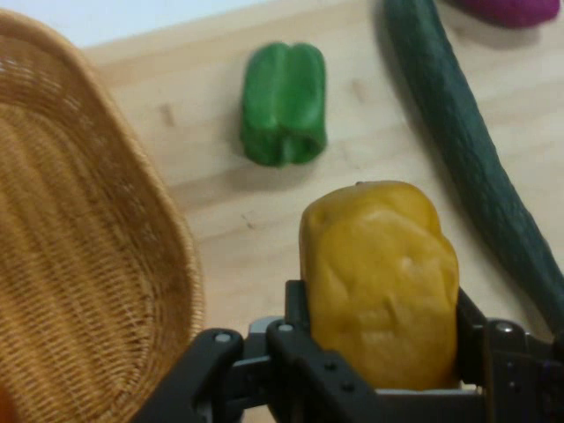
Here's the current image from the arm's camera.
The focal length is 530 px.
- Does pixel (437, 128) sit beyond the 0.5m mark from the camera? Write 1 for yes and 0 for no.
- 0
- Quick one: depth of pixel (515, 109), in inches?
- approximately 16.2in
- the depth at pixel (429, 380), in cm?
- approximately 13.9cm
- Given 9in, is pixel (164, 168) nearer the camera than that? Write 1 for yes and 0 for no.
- 0
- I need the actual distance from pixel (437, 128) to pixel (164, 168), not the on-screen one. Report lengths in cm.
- approximately 20.6cm
